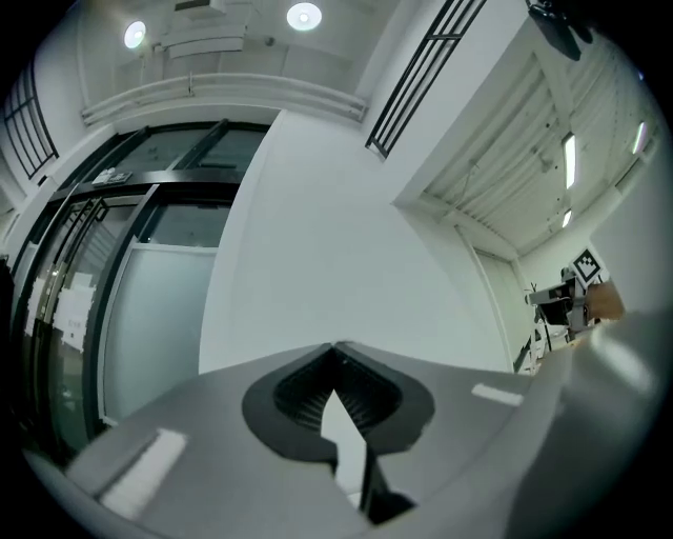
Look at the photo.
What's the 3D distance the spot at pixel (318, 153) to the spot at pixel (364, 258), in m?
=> The distance is about 1.222 m.
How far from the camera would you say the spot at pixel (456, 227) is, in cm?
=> Maybe 176.6 cm.
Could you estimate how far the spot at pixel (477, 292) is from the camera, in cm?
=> It's 124.8 cm away.
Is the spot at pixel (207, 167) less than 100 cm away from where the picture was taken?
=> no
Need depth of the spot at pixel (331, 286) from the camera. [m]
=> 0.724 m from the camera.
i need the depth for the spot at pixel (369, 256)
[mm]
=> The camera is 902 mm from the spot at pixel (369, 256).
